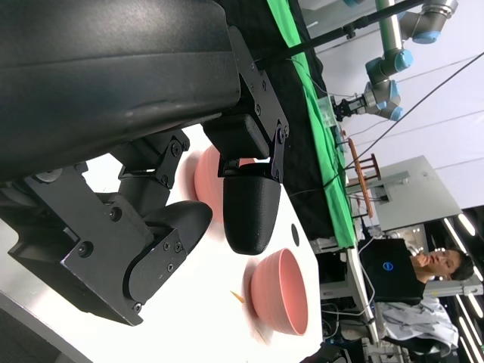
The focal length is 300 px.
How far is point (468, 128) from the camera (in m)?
2.24
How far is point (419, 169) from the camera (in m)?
1.73
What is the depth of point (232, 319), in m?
0.37
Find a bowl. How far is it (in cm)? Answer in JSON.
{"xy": [277, 290], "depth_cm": 39.5}
